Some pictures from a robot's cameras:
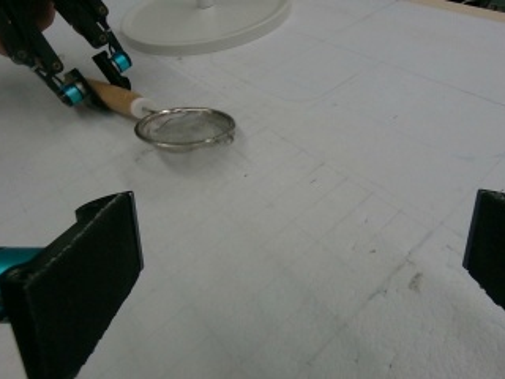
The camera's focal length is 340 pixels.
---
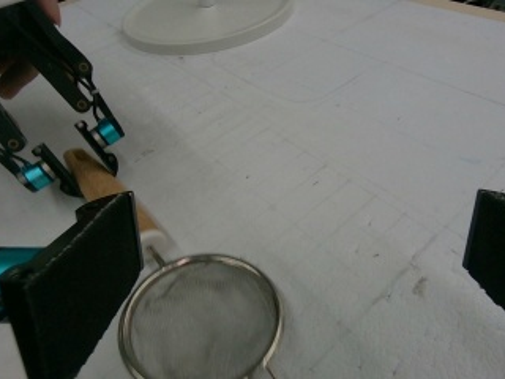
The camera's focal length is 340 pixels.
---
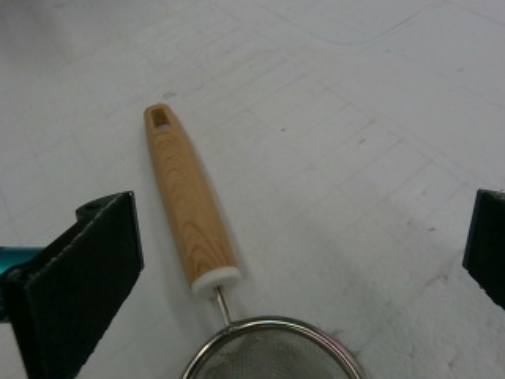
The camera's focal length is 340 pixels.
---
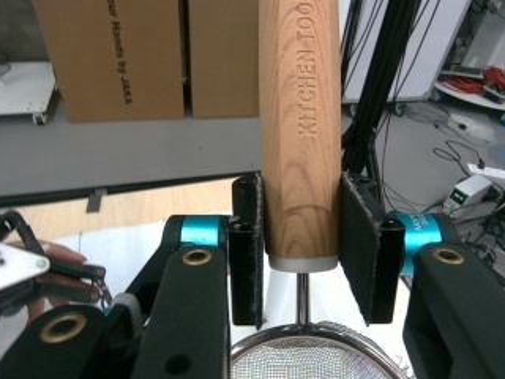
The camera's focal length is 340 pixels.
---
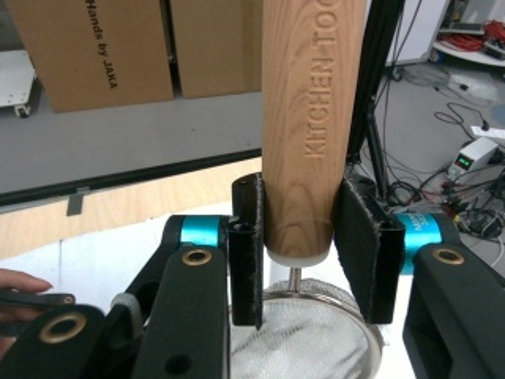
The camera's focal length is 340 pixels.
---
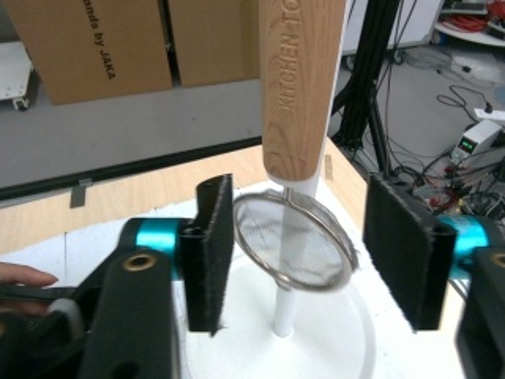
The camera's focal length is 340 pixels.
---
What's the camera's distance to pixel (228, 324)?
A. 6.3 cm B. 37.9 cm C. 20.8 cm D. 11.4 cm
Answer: B. 37.9 cm
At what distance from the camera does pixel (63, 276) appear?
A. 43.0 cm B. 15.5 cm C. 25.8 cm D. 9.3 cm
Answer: A. 43.0 cm
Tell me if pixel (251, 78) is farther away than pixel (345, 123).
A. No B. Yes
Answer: B. Yes
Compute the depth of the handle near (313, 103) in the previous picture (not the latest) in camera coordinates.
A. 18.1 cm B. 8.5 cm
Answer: B. 8.5 cm
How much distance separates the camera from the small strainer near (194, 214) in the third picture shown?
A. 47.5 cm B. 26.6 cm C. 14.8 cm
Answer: C. 14.8 cm
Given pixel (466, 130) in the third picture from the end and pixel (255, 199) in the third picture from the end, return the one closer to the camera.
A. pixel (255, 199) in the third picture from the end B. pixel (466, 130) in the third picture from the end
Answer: A. pixel (255, 199) in the third picture from the end
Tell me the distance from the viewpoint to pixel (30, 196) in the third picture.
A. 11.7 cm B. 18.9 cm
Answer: B. 18.9 cm
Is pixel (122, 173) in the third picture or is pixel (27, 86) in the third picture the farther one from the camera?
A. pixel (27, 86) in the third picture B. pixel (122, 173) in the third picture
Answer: A. pixel (27, 86) in the third picture
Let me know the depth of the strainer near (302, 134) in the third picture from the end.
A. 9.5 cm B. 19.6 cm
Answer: A. 9.5 cm
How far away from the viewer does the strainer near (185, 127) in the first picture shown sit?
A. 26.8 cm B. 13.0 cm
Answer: A. 26.8 cm
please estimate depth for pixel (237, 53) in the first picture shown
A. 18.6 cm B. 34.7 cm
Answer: B. 34.7 cm
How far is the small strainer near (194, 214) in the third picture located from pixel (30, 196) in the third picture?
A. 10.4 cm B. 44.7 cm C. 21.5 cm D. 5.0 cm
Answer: A. 10.4 cm
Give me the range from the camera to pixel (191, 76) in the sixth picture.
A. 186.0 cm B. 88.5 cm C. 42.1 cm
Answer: A. 186.0 cm
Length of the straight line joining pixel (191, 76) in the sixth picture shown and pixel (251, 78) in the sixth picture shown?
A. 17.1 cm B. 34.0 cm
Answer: B. 34.0 cm
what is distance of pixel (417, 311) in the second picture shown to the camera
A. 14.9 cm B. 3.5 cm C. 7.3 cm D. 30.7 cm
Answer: A. 14.9 cm
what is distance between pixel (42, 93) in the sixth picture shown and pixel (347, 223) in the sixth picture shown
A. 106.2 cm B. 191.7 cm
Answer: B. 191.7 cm
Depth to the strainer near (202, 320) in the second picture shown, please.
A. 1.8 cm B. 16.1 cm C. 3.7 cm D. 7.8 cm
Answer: B. 16.1 cm
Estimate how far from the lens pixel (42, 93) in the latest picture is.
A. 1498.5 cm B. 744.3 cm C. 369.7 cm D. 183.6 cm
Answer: D. 183.6 cm
